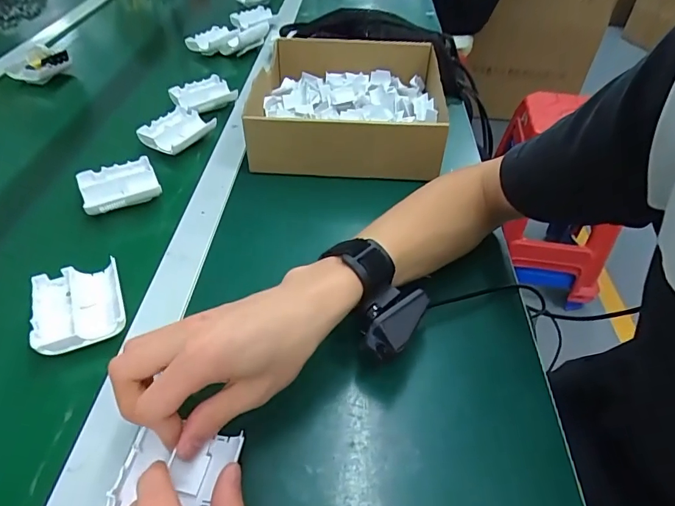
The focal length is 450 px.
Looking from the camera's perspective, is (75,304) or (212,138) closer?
(75,304)

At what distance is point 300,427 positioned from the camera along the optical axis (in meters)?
0.320

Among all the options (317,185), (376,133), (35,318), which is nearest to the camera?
(35,318)

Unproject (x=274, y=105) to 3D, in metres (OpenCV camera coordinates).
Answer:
(-0.081, -0.189, 0.575)

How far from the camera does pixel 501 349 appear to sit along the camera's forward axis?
0.377 metres

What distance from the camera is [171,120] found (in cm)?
58.5

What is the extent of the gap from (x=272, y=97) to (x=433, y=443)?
1.487 ft

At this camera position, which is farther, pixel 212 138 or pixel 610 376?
pixel 212 138

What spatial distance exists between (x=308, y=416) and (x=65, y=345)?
0.650 feet

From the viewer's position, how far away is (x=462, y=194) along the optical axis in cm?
38.9

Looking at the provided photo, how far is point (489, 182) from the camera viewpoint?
395 mm

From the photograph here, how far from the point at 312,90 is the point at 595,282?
3.203 feet

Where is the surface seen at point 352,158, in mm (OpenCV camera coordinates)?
(16, -106, 504)

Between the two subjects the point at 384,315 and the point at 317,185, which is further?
the point at 317,185

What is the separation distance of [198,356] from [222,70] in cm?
67.0

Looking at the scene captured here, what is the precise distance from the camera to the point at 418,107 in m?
0.594

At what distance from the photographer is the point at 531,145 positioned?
359 millimetres

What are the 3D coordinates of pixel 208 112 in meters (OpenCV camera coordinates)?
(-0.181, -0.197, 0.631)

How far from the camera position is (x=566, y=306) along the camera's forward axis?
4.138 ft

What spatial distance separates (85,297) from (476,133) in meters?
0.573

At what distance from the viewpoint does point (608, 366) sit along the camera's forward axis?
16.49 inches

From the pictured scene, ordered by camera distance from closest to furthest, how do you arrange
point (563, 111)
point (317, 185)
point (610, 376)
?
1. point (610, 376)
2. point (317, 185)
3. point (563, 111)

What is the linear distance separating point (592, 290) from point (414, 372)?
42.26 inches
